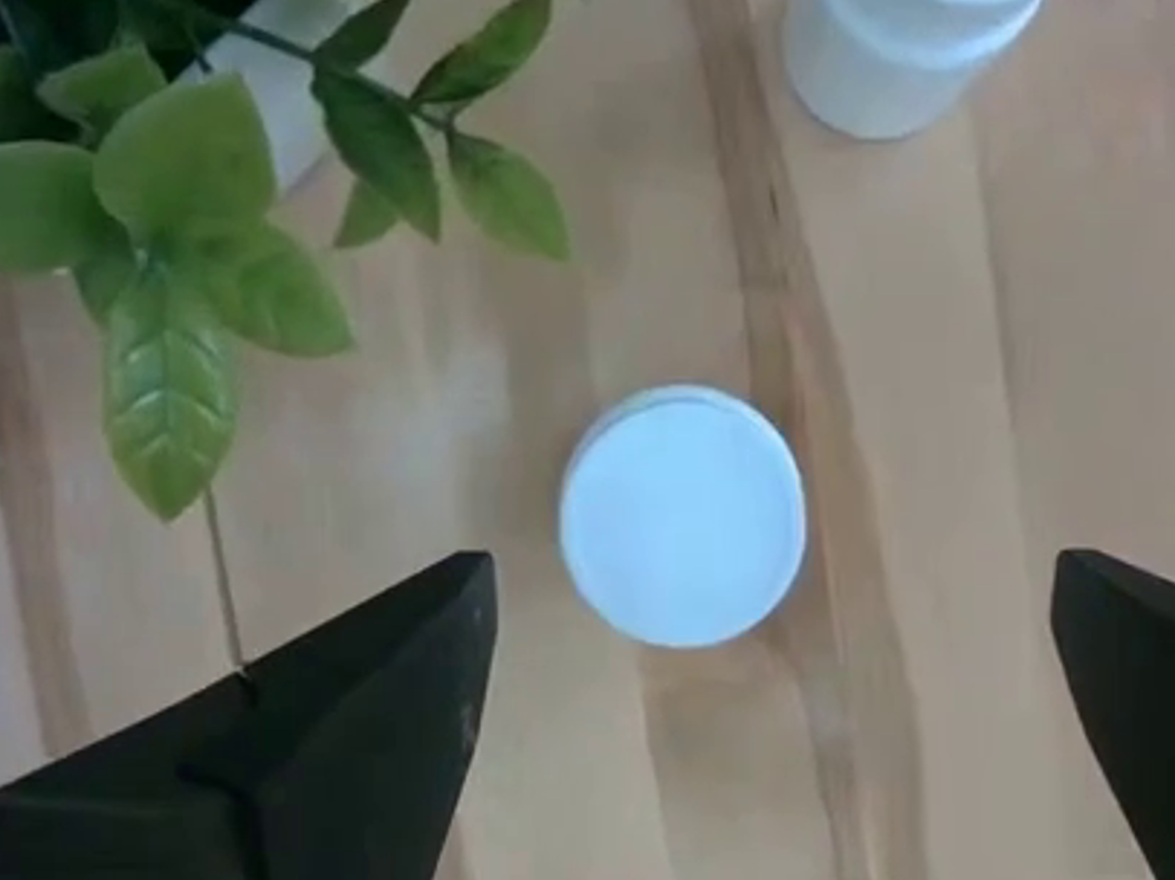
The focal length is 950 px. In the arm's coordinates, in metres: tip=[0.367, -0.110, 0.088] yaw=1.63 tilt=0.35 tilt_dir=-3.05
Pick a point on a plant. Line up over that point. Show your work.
Plant: at (30, 172)
Spot straight below the gripper: (784, 571)
Error right in the image ≈ -0.077 m
Error up in the image ≈ 0.046 m
Image right, in the arm's axes = (cos(yaw), sin(yaw)) = (cos(1.63), sin(1.63)) = (-0.059, 0.998)
Image up, in the arm's axes = (-sin(yaw), cos(yaw)) = (-0.998, -0.059)
Move = error right · image right + error up · image up = -0.077 · (-0.059, 0.998) + 0.046 · (-0.998, -0.059) = (-0.041, -0.080) m
Target = tip + move = (0.367, -0.110) + (-0.041, -0.080) = (0.326, -0.190) m
Length of the move = √((-0.041)² + (-0.080)²) = 0.090 m
Lined up to begin with (within 0.02 m)? 0.090 ≥ 0.02, so no
